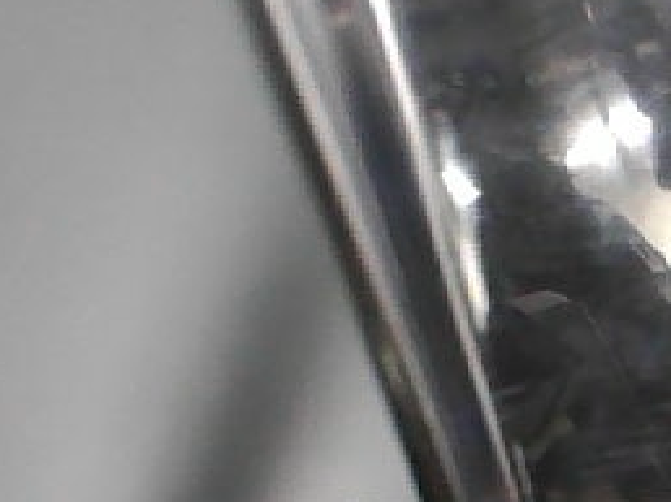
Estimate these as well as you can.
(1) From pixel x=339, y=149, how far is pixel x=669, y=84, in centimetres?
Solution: 4.0cm
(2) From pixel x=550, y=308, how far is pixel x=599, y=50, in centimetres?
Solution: 3.2cm
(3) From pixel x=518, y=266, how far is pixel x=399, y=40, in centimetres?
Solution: 3.1cm
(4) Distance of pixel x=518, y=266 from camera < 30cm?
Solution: Yep
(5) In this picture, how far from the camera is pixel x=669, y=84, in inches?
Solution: 5.9in
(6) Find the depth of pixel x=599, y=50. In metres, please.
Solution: 0.148m
